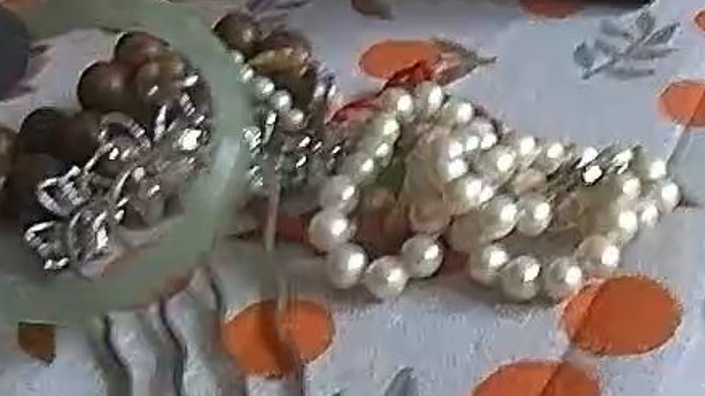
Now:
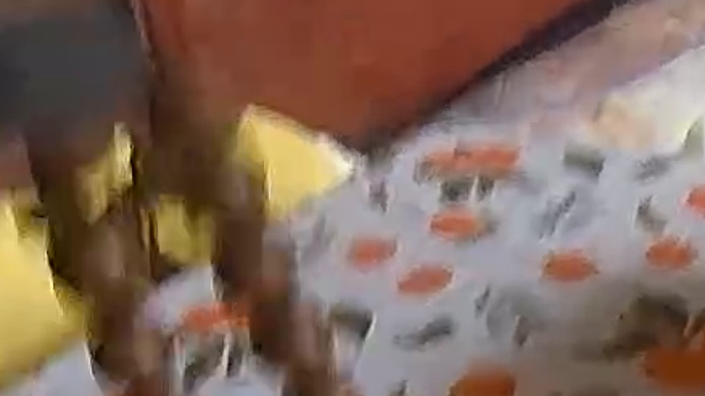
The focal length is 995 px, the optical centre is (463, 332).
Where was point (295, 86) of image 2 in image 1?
out of view
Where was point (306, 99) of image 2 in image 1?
out of view
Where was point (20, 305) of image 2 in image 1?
out of view
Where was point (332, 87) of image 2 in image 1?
out of view
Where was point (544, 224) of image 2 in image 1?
out of view
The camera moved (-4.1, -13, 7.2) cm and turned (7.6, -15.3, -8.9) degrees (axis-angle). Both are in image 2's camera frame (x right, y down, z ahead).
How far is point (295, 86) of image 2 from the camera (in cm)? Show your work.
Match in image 1: out of view, so can't triangulate
Depth ≈ 101.5 cm
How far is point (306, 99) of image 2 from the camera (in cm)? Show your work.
Match in image 1: out of view, so can't triangulate
Depth ≈ 103.4 cm
